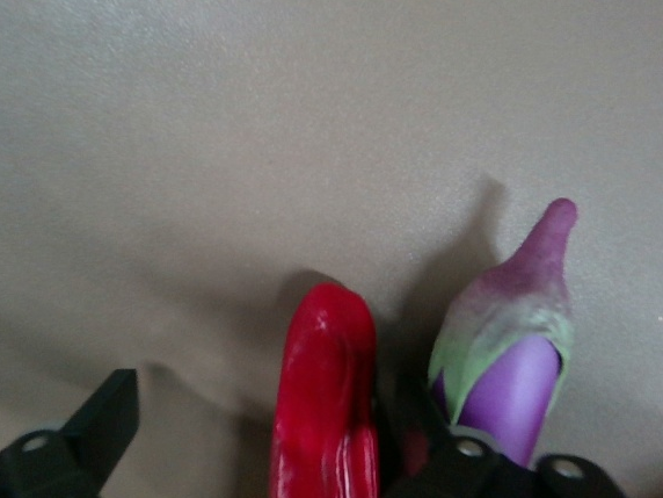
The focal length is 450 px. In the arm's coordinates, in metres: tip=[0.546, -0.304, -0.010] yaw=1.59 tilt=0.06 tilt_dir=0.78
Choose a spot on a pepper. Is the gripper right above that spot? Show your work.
Pepper: at (323, 442)
Going straight down, the gripper lands at: (267, 400)
Gap right in the image ≈ 0.018 m
Gap up in the image ≈ 0.004 m
Image right, in the arm's axes = (cos(yaw), sin(yaw)) = (cos(1.59), sin(1.59)) = (-0.019, 1.000)
Image up, in the arm's axes = (-sin(yaw), cos(yaw)) = (-1.000, -0.019)
Move = gap right * image right + gap up * image up = 0.018 * (-0.019, 1.000) + 0.004 * (-1.000, -0.019) = (-0.004, 0.018) m
New position = tip + move = (0.546, -0.304) + (-0.004, 0.018) = (0.542, -0.286) m
Length of the move = sqrt((-0.004)^2 + 0.018^2) = 0.018 m
Lined up (within 0.02 m)? 0.018 < 0.02, so yes
